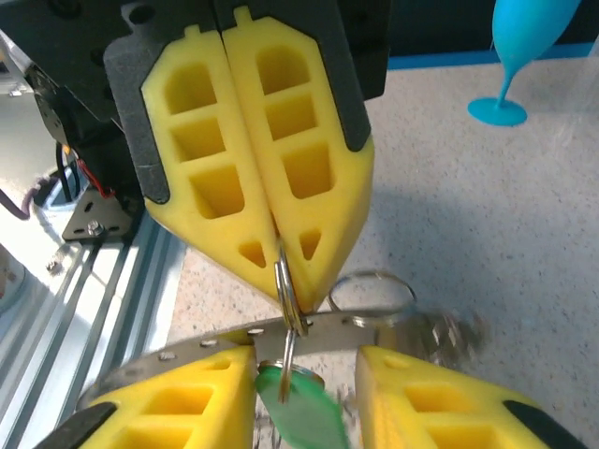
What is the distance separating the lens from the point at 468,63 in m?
0.620

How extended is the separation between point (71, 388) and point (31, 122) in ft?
1.501

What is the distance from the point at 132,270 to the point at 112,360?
8.6 centimetres

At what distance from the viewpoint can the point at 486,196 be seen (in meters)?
0.381

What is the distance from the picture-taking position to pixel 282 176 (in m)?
0.078

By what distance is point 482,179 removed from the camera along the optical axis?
1.311 ft

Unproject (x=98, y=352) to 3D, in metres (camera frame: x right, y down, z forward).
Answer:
(-0.157, 0.096, 0.282)

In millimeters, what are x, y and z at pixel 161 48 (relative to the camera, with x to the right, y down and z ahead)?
(-31, -40, 81)

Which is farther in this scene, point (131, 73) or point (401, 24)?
point (401, 24)

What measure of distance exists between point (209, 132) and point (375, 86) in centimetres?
8.7

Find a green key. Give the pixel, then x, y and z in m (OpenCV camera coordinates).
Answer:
(301, 415), at (0.000, 0.048, 0.093)

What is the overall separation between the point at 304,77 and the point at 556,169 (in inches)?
16.99

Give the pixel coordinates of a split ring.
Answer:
(285, 282)

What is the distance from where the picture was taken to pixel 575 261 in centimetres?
31.9

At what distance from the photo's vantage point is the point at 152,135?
0.259 feet

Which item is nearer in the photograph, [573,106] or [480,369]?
[480,369]

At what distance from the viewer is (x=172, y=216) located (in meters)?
0.078

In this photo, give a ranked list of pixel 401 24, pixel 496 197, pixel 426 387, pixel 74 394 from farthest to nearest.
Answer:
1. pixel 401 24
2. pixel 496 197
3. pixel 74 394
4. pixel 426 387

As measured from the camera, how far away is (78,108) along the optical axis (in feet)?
1.029
